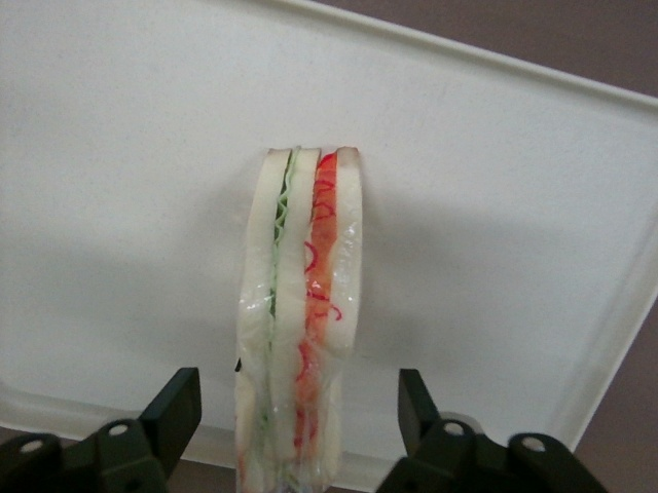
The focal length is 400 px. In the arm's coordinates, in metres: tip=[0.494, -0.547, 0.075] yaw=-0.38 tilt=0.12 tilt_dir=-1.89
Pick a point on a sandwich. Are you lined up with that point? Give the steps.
Sandwich: at (299, 318)
Where the gripper would land: (302, 379)
Error right in the picture ≈ 0.000 m
Error up in the picture ≈ 0.027 m
Picture right, in the arm's axes = (cos(yaw), sin(yaw)) = (cos(-0.38), sin(-0.38)) = (0.929, -0.371)
Picture up, in the arm's axes = (-sin(yaw), cos(yaw)) = (0.371, 0.929)
Move = error right × picture right + error up × picture up = 0.000 × (0.929, -0.371) + 0.027 × (0.371, 0.929) = (0.010, 0.025) m
New position = tip + move = (0.494, -0.547) + (0.010, 0.025) = (0.504, -0.522) m
Length of the move = √(0.010² + 0.025²) = 0.027 m
Lined up (within 0.02 m)? 0.027 ≥ 0.02, so no
